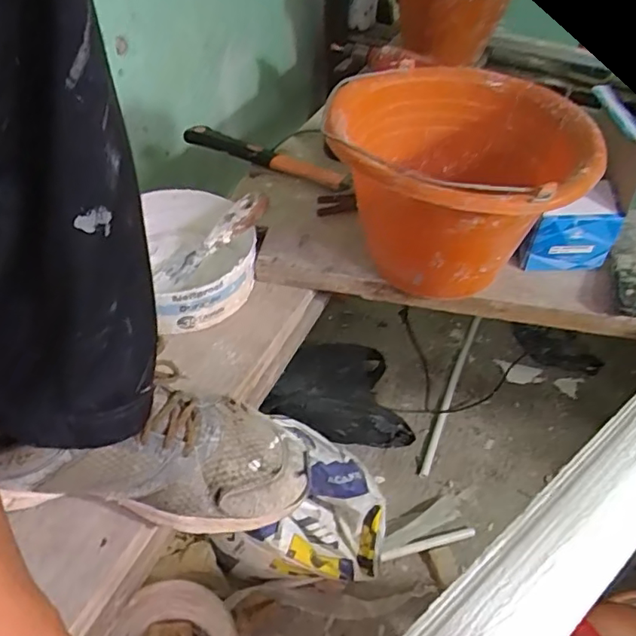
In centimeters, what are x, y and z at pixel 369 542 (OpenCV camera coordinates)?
(10.0, 43.6, 109.6)

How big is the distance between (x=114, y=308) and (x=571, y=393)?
1.45 metres

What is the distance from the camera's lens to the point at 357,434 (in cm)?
133.5

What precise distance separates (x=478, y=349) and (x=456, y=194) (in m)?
1.31

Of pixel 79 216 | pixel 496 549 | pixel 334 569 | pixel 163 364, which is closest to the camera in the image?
pixel 79 216

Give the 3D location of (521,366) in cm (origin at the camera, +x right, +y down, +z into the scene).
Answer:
(57.4, 13.7, 159.0)

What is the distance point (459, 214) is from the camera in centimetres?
47.9

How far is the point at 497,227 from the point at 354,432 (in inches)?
35.53

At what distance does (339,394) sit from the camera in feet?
4.47

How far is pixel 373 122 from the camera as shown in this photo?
599mm

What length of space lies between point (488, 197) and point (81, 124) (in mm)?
316

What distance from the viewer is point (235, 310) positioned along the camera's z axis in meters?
0.60

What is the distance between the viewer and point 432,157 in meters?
0.65

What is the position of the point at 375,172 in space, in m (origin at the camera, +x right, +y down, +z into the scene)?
(0.048, -0.121, 0.470)

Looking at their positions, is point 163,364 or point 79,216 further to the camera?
point 163,364

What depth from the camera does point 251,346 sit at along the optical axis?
1.900ft

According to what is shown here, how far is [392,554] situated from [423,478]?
0.21 m

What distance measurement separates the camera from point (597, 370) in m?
1.51

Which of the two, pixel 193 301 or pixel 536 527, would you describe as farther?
pixel 193 301

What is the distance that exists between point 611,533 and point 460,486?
96.1 cm

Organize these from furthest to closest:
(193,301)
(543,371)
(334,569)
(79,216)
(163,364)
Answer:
1. (543,371)
2. (334,569)
3. (193,301)
4. (163,364)
5. (79,216)

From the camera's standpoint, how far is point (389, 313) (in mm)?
1645

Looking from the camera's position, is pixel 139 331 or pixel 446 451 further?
pixel 446 451
